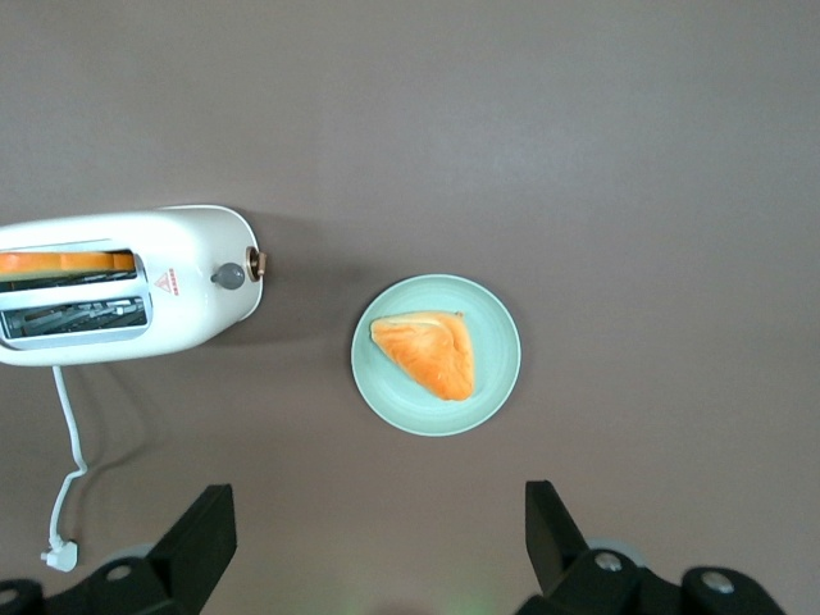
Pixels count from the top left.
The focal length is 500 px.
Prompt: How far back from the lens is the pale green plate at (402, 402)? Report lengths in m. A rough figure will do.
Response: 0.61 m

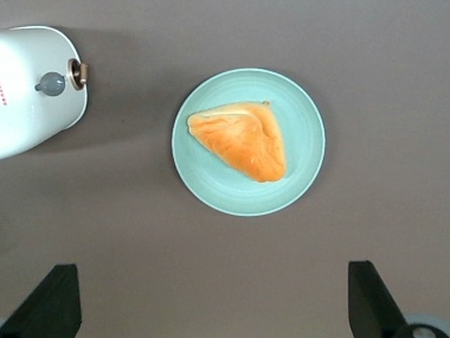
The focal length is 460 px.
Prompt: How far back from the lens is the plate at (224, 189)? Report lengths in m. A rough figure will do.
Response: 0.62 m

